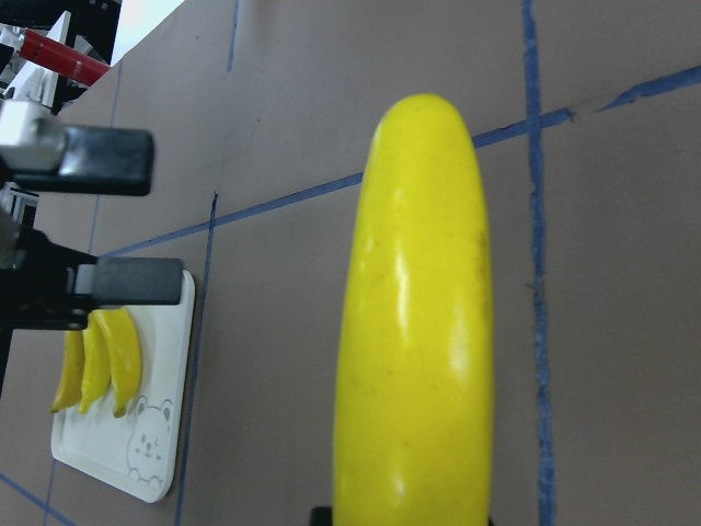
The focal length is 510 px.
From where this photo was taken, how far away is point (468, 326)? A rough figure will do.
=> 5 inches
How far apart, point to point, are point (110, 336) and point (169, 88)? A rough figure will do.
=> 15 inches
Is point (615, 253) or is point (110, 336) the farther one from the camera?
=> Point (110, 336)
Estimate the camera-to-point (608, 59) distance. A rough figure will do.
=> 12 inches
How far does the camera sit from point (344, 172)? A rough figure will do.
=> 18 inches
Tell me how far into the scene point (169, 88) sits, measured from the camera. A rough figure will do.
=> 31 inches
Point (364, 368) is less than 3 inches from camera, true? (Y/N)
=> N
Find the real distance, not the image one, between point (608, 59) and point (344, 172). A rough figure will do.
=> 9 inches
